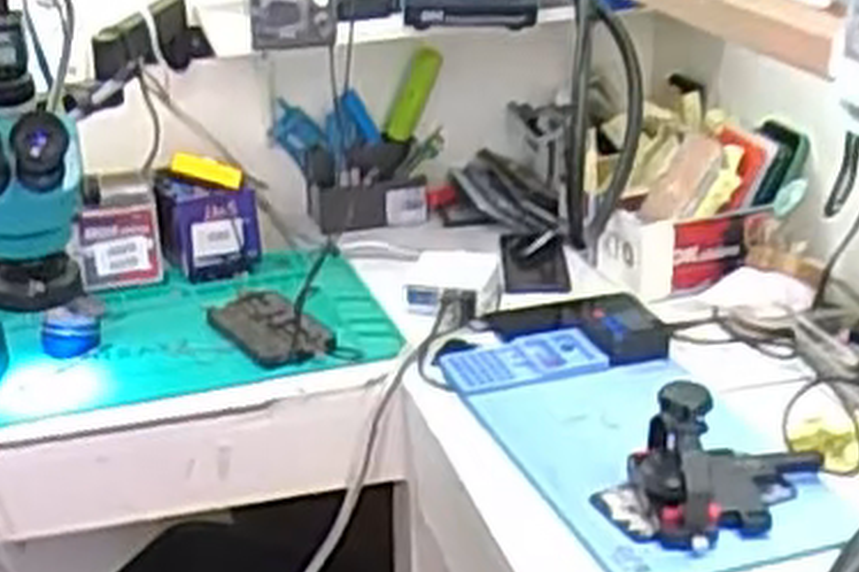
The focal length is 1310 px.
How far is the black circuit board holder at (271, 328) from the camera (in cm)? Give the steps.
Opposite edges: (207, 310), (335, 345)
True size: about 14.3 cm
Apparent size = sqrt((335 - 207)^2 + (345 - 310)^2) = 133 px
Depth = focal length * true size / apparent size = 1310 * 14.3 / 133 = 140.8 cm
